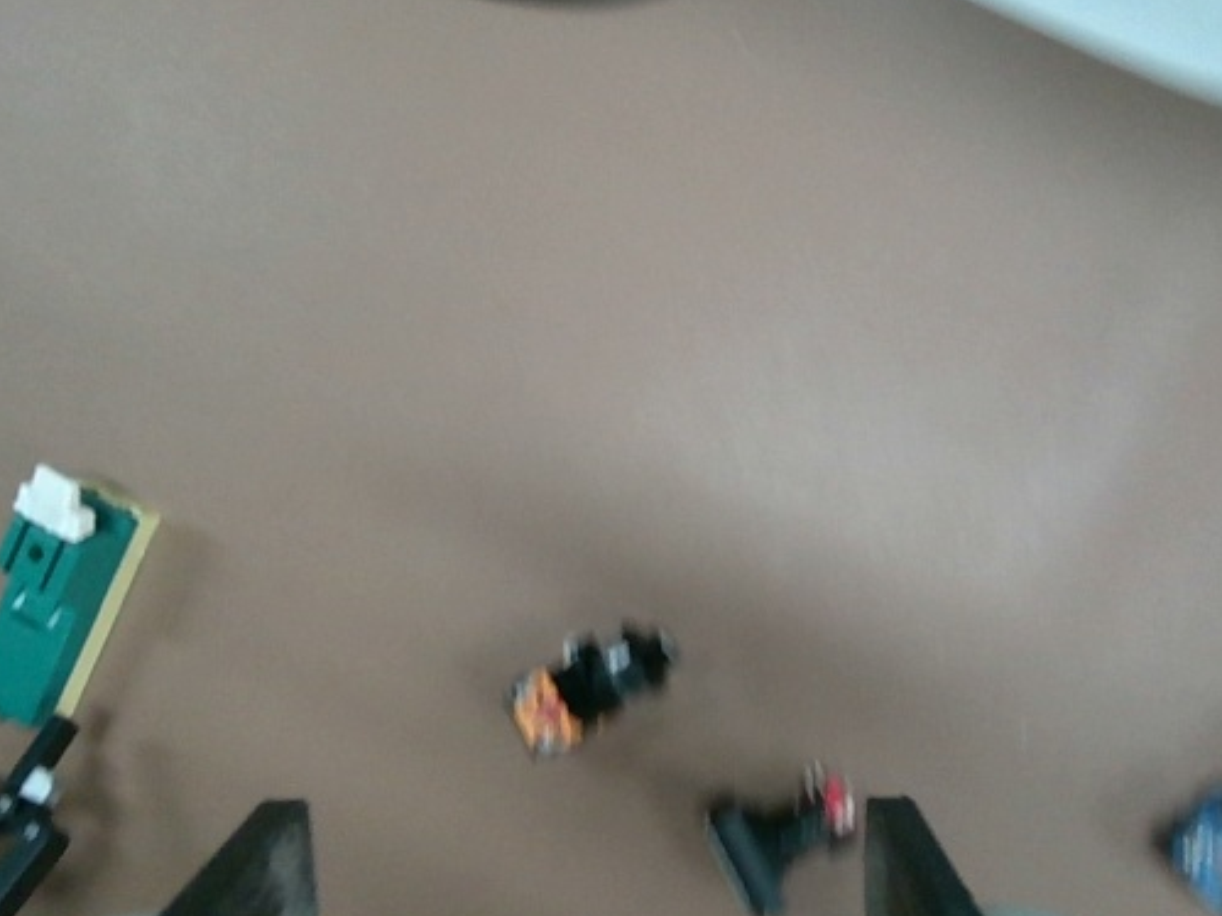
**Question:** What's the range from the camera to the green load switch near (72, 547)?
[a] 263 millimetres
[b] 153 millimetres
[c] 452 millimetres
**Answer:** [c] 452 millimetres

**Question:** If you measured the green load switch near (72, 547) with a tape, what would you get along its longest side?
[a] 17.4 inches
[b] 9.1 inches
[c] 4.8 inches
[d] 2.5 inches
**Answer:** [c] 4.8 inches

